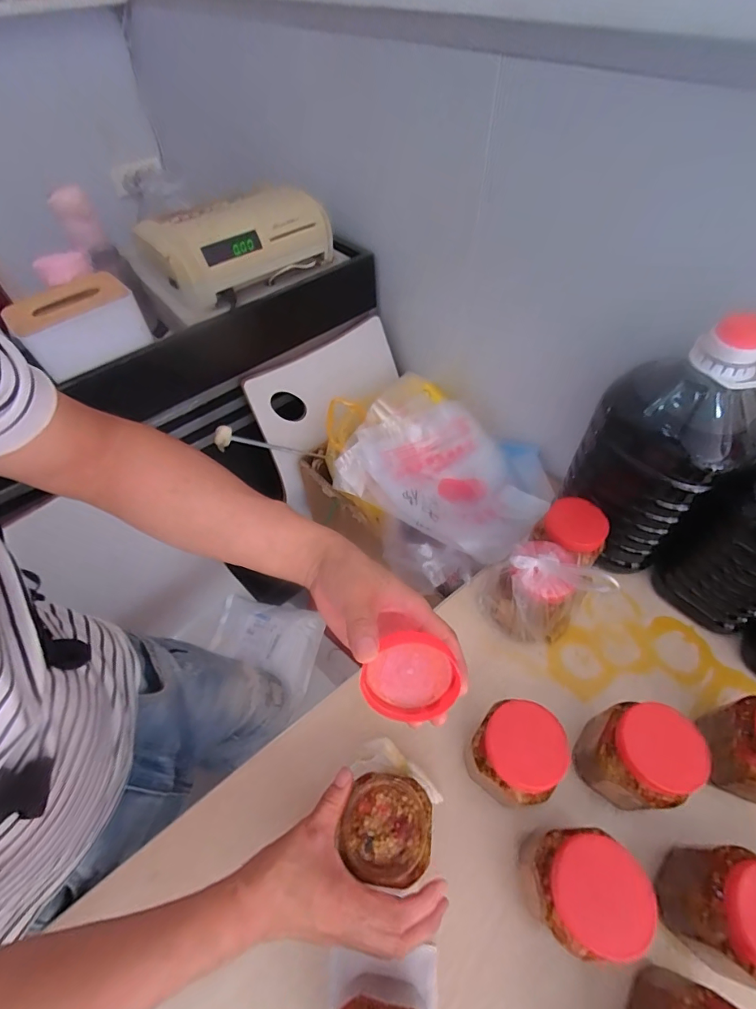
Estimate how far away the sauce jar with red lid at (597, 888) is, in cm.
37.2
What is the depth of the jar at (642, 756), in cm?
42.4
